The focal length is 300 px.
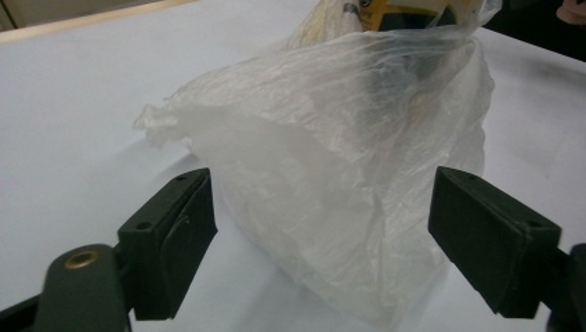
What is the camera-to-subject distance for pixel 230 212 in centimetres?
19.7

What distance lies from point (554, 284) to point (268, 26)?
1.312 ft

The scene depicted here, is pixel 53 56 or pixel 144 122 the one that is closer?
pixel 144 122

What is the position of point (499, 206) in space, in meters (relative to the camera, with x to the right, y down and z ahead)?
(0.050, 0.010, 0.072)

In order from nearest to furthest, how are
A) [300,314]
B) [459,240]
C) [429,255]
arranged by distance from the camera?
[459,240] < [300,314] < [429,255]

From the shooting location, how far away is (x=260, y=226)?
0.623ft

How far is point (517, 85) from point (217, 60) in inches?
14.52

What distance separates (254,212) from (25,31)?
0.359 m

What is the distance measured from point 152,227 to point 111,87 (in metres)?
0.253

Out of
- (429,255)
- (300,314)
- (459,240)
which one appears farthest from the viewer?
(429,255)

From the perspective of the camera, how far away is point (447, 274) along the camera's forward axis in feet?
0.597

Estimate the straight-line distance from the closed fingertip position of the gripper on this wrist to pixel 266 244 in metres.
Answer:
0.086

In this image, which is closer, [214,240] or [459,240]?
[459,240]

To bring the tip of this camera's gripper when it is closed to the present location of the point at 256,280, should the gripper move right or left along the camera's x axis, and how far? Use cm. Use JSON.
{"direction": "left", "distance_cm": 3.1}

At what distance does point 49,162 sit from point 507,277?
25.4 centimetres

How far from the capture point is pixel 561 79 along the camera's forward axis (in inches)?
15.92

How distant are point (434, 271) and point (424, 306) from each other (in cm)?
2.4

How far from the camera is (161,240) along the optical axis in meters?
0.065

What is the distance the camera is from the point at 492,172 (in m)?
0.253

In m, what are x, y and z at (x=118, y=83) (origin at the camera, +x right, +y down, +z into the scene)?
(-0.158, -0.074, 0.270)

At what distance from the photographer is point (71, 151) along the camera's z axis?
21.1 centimetres

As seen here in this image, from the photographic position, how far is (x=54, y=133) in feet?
0.720

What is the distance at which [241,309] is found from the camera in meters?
0.156

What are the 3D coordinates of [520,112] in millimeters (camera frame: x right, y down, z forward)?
(253, -58, 328)

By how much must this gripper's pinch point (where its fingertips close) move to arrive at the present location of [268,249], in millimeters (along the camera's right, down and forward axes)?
(-24, 44, 68)

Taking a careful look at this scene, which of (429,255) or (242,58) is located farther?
(242,58)

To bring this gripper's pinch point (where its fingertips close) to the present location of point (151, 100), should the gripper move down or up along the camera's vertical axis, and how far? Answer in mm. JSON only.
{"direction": "up", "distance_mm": 64}
